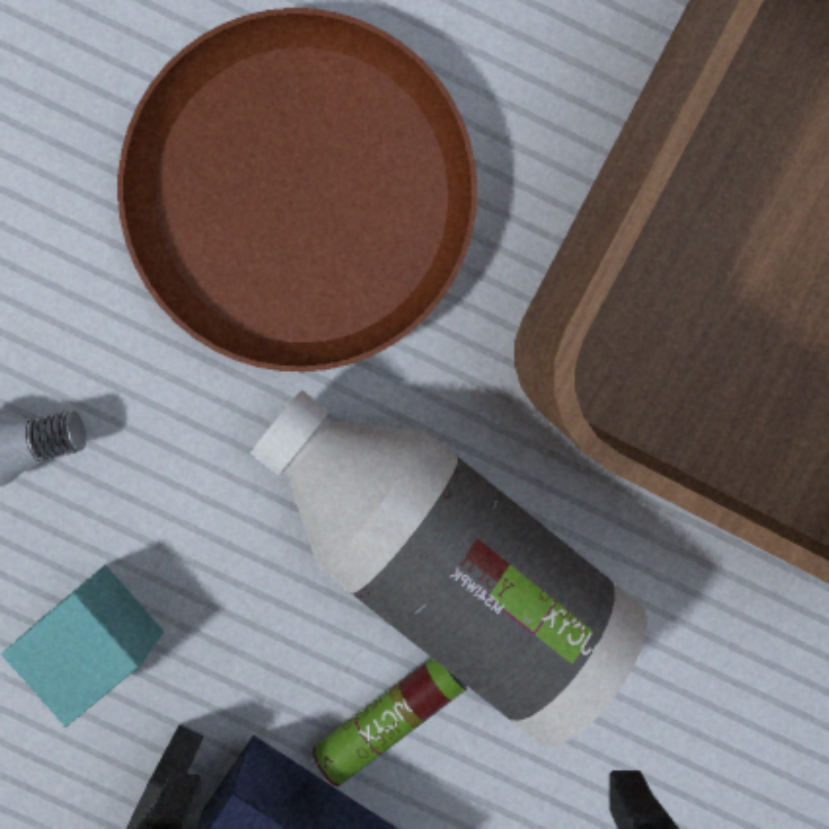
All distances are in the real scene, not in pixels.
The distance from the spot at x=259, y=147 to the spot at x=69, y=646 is 201mm.
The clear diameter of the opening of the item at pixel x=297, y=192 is 130mm.
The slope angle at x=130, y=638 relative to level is 89 deg.
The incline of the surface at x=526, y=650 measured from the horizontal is 3 deg.
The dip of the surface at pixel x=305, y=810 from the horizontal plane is 90 deg.
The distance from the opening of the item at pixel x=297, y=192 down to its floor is 16mm.
